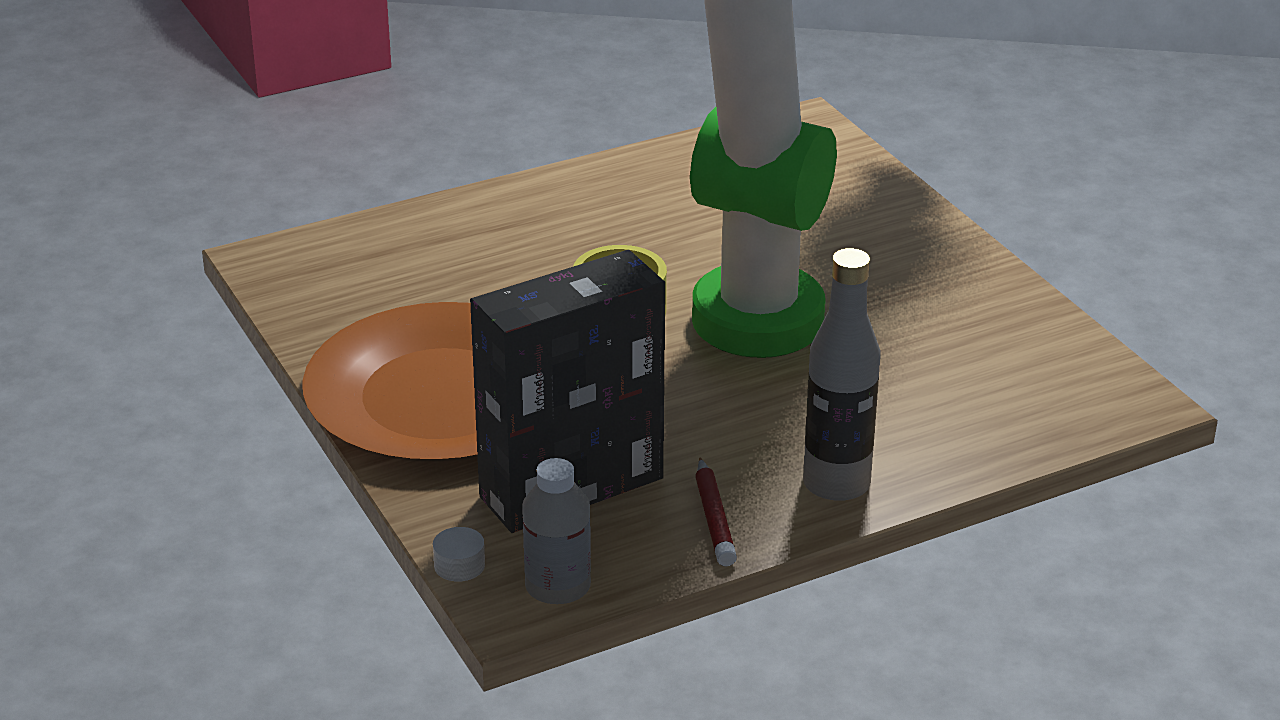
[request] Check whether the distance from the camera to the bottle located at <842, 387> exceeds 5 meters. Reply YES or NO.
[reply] NO
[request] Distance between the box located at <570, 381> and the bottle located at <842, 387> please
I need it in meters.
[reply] 0.23 meters
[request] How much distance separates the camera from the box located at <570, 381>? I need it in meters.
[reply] 1.90 meters
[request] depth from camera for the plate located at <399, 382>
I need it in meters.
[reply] 2.13 meters
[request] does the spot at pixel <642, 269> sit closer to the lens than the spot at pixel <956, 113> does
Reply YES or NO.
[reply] YES
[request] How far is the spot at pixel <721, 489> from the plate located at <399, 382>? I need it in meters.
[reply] 0.34 meters
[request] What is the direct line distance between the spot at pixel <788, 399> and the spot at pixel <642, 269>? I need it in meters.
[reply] 0.27 meters
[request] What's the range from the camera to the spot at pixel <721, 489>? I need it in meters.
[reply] 2.00 meters
